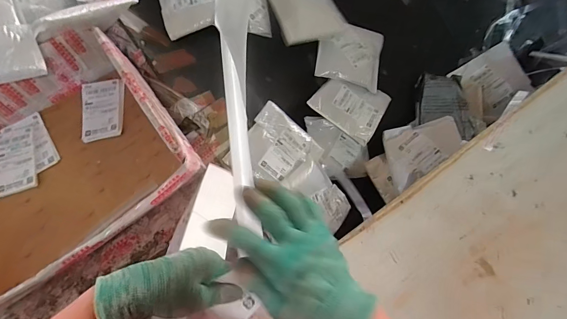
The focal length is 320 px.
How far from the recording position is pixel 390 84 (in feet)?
3.122

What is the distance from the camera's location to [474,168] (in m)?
0.633

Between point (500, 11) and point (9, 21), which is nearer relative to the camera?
point (9, 21)

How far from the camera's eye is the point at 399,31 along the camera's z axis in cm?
99.8

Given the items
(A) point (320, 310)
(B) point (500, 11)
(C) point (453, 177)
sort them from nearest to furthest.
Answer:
1. (A) point (320, 310)
2. (C) point (453, 177)
3. (B) point (500, 11)

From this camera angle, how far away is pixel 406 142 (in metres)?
0.878

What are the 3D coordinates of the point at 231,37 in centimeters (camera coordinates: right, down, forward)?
(-10.0, -23.5, 60.9)

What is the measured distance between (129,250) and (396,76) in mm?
849

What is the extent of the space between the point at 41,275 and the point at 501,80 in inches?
48.72

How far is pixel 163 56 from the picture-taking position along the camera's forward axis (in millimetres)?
713

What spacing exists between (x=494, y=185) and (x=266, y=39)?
0.645 m

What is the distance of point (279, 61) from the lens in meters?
0.874

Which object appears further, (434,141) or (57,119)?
(434,141)

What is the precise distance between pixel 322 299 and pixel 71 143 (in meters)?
0.596

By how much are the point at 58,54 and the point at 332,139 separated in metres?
0.641

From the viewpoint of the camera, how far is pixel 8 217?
22.57 inches

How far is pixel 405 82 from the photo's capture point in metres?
0.984

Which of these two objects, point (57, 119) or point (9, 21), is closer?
point (9, 21)

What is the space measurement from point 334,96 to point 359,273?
19.06 inches

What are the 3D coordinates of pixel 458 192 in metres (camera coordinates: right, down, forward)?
(0.339, 0.065, 0.612)

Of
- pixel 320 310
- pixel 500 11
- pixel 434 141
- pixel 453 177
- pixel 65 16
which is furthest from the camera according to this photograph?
pixel 500 11

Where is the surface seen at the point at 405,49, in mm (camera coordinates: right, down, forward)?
(384, -345, 995)

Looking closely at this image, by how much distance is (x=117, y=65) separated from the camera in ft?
1.862
